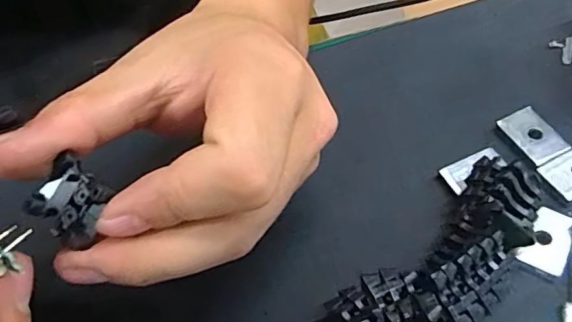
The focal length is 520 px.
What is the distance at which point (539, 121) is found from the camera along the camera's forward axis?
23.9cm

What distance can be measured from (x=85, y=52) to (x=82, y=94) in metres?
0.129

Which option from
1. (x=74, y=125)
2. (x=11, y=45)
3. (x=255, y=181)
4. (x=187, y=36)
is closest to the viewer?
(x=255, y=181)

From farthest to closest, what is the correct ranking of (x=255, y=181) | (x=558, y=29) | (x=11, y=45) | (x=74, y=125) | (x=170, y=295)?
(x=558, y=29), (x=11, y=45), (x=170, y=295), (x=74, y=125), (x=255, y=181)

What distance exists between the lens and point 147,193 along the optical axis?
132mm

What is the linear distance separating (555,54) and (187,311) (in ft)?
0.737

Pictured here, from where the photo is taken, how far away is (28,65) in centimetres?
25.9

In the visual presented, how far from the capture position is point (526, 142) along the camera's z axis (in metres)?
0.234

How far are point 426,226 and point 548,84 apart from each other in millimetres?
106

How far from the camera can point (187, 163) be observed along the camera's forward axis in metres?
0.130

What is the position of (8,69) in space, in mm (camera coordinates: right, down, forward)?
(-137, -45, 256)

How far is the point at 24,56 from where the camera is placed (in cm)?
25.7

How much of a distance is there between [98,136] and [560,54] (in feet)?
0.773

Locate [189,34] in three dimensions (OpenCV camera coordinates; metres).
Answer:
(-0.033, -0.043, 0.175)

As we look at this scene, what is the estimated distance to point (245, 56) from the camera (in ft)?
0.485

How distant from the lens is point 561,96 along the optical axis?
25.3 cm

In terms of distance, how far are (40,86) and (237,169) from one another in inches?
7.15

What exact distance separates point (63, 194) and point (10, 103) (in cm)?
14.4

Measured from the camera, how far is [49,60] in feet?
0.858

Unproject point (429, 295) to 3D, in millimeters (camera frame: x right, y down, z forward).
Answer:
(49, 46, 176)

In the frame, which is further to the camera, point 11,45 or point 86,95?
point 11,45

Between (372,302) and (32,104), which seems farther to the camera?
(32,104)

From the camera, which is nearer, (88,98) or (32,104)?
(88,98)
